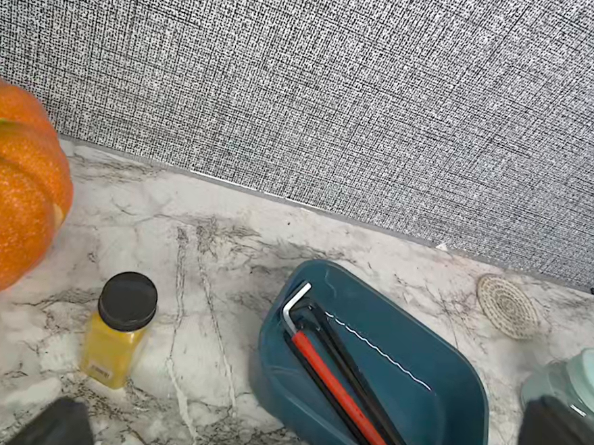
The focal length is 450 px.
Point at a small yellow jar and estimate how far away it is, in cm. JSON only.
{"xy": [127, 303], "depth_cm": 34.5}
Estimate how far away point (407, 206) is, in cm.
70.3
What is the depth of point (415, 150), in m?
0.640
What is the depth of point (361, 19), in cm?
52.7
